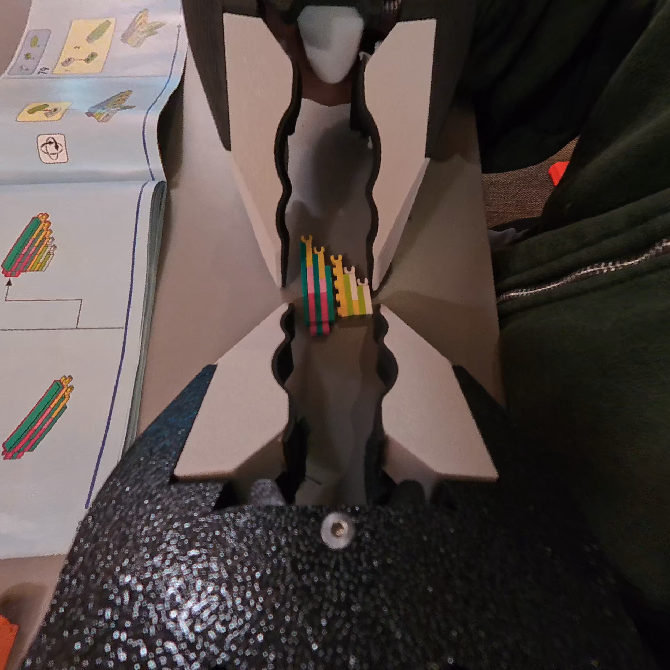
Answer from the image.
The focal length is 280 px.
> By how much does the camera's distance to the open instruction booklet @ (72, 290) exceed its distance to the spot at (423, 68)? Answer in cm.
4.6 cm.
> Camera-to-spot at (550, 449) range? Answer in cm.
11.5 cm.
> From the camera's viewpoint, is the spot at (228, 481) closer in than the spot at (191, 25)? True or false?
True.
> The spot at (41, 84) — depth? Answer in cm.
19.4 cm.
> Tell me which of the spot at (541, 477) and the spot at (533, 72) is more distant from the lens.
The spot at (533, 72).
